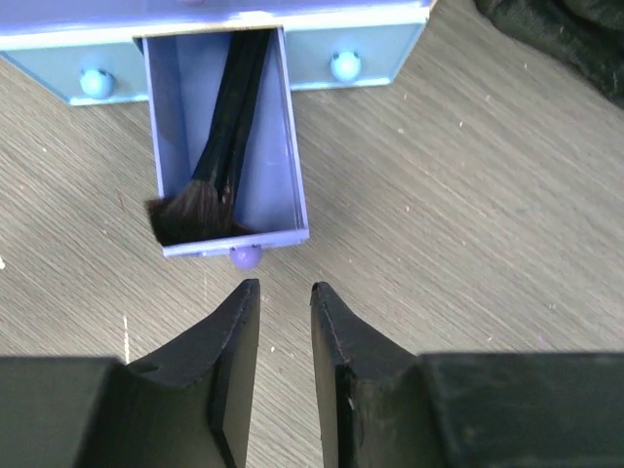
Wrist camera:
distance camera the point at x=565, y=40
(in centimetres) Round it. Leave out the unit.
28
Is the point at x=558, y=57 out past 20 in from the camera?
Nope.
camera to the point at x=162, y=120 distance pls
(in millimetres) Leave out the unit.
229
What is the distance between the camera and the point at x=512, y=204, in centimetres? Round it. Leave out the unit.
29
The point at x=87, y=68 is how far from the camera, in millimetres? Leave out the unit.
239
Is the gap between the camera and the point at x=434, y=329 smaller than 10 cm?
Nope.
